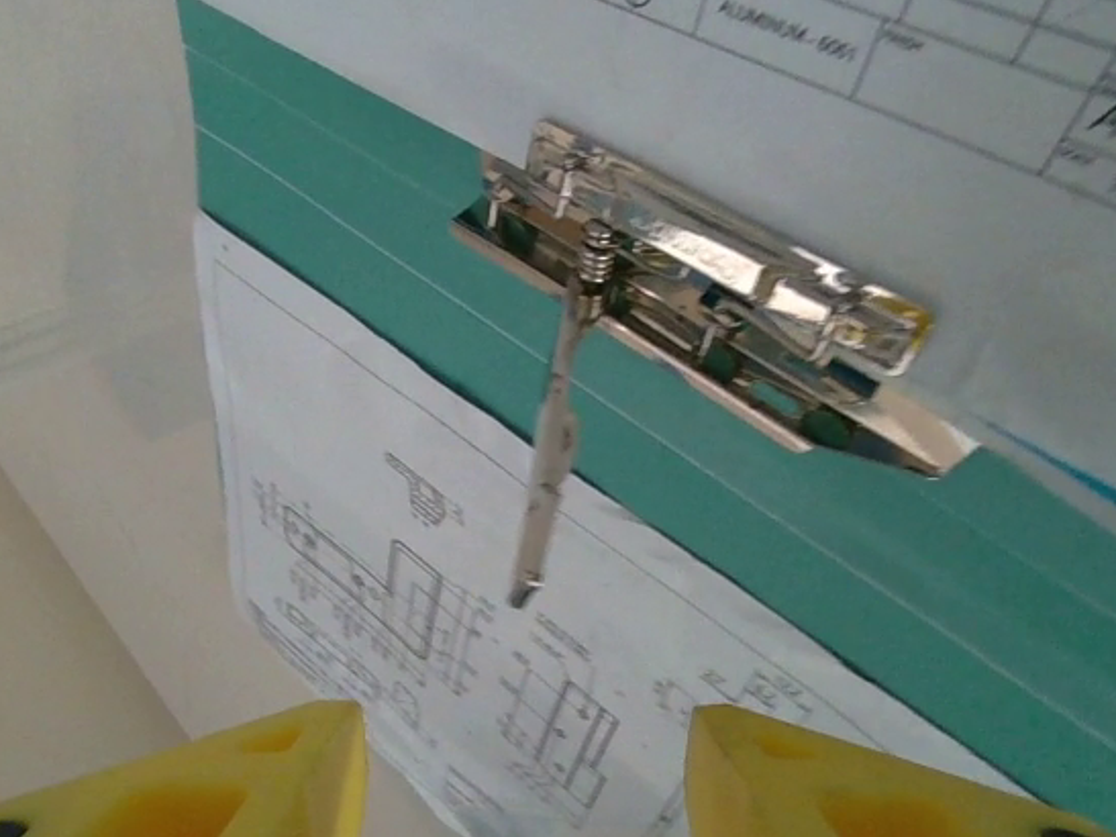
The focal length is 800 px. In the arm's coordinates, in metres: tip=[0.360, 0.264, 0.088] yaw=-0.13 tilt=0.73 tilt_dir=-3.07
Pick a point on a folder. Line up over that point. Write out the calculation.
Folder: pixel (482, 270)
Spot straight below the gripper: (795, 479)
Gap right in the image: about -0.072 m
Gap up in the image: about 0.019 m
Image right, in the arm's axes = (cos(yaw), sin(yaw)) = (cos(-0.13), sin(-0.13)) = (0.992, -0.130)
Image up, in the arm's axes = (-sin(yaw), cos(yaw)) = (0.130, 0.992)
Move = gap right * image right + gap up * image up = -0.072 * (0.992, -0.130) + 0.019 * (0.130, 0.992) = (-0.069, 0.028) m
Target = tip + move = (0.360, 0.264) + (-0.069, 0.028) = (0.291, 0.292) m
Distance to move = sqrt((-0.069)^2 + 0.028^2) = 0.074 m
Lined up before the move (within 0.02 m)? 0.074 >= 0.02, so no
